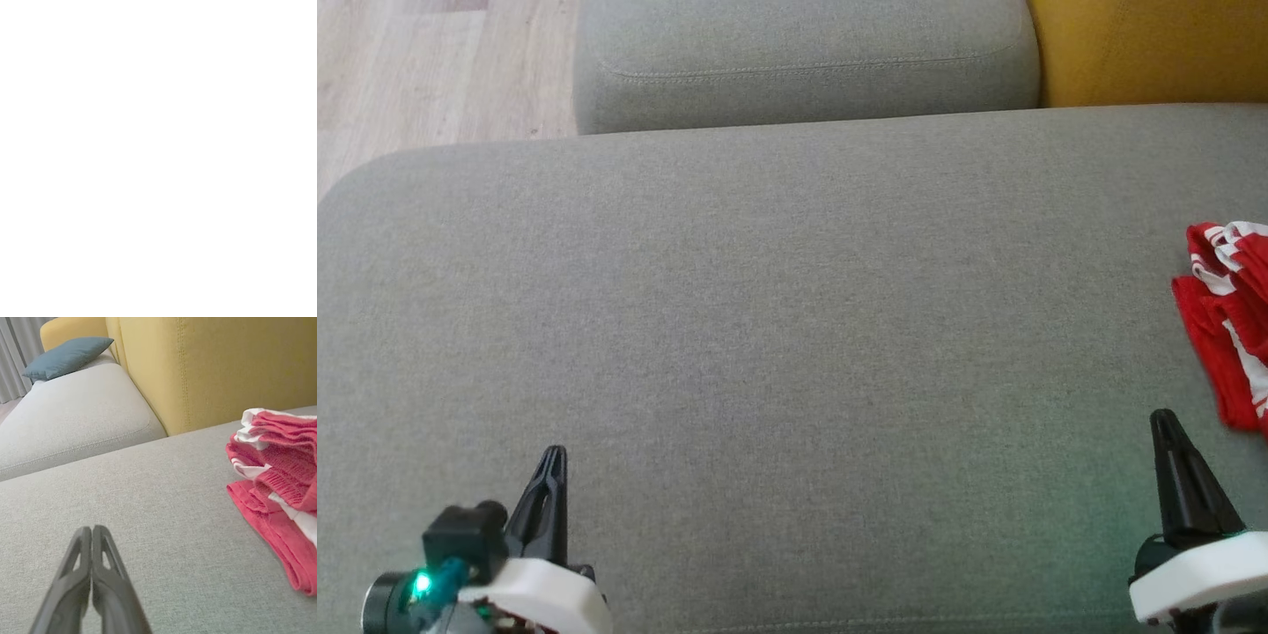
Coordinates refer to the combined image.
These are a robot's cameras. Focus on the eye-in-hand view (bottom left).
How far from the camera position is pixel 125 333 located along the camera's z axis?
1.310 metres

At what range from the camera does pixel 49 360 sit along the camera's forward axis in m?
1.651

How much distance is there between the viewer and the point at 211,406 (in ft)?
2.021

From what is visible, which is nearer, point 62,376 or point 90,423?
point 90,423

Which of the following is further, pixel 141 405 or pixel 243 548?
pixel 141 405

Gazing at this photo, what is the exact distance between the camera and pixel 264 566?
23.8 centimetres

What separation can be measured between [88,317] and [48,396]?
1848 millimetres

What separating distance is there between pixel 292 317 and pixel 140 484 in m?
0.422

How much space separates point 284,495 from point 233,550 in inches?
2.34

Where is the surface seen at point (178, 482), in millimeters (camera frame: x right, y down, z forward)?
(23, 9, 353)

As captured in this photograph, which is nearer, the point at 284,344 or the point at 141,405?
the point at 284,344

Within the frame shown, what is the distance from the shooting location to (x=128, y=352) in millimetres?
1320

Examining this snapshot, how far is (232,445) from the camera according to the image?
12.91 inches

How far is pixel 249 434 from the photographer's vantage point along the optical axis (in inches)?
10.37

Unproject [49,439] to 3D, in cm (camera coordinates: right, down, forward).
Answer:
(-27.5, -9.7, 68.4)

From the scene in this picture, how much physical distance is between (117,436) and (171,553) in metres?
0.461

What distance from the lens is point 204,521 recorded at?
28.8 cm
